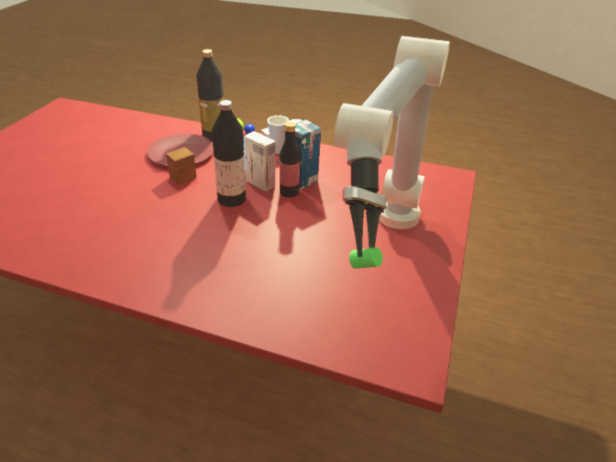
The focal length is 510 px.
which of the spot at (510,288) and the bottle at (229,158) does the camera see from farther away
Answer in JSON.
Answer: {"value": "spot at (510,288)"}
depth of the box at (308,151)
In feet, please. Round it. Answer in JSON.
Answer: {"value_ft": 5}
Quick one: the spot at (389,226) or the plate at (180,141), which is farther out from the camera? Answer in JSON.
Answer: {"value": "plate at (180,141)"}
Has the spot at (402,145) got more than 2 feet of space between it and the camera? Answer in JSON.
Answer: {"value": true}
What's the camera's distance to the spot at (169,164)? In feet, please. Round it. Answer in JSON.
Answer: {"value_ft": 5}
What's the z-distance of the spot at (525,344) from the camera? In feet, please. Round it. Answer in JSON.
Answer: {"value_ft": 7}
